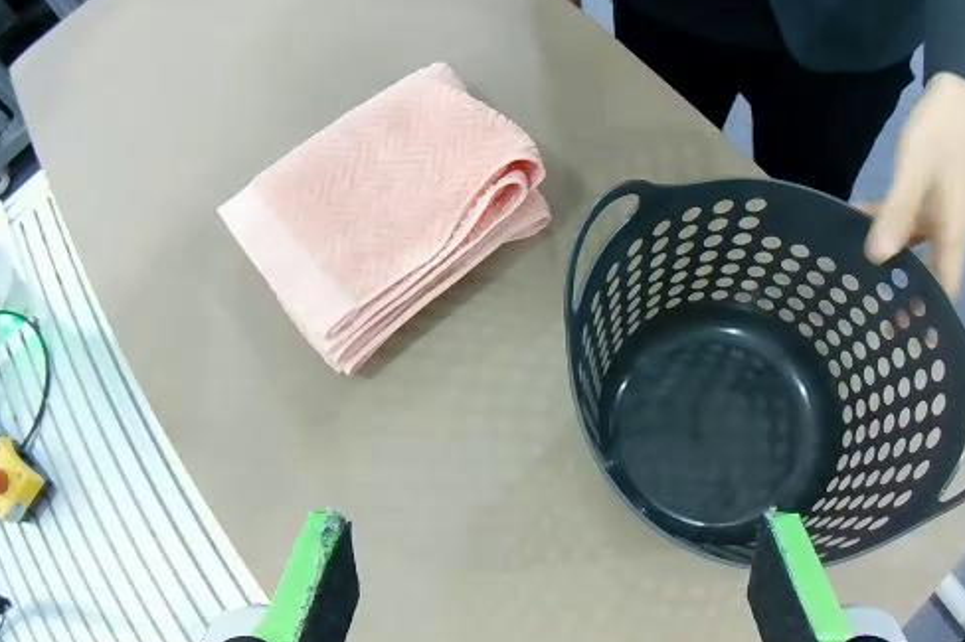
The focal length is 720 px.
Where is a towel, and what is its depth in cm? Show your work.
Pixel: (386, 206)
Edge pixels: (277, 294), (508, 121)
Apparent size = sqrt((508 - 277)^2 + (294 - 121)^2) = 289 px
Physical size: about 24.5 cm
Depth = focal length * physical size / apparent size = 720 * 24.5 / 289 = 61.0 cm
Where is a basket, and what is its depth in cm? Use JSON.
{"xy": [756, 366], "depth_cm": 59.0}
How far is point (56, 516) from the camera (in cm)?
72.8
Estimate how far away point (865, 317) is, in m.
0.483
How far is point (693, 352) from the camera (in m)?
0.594
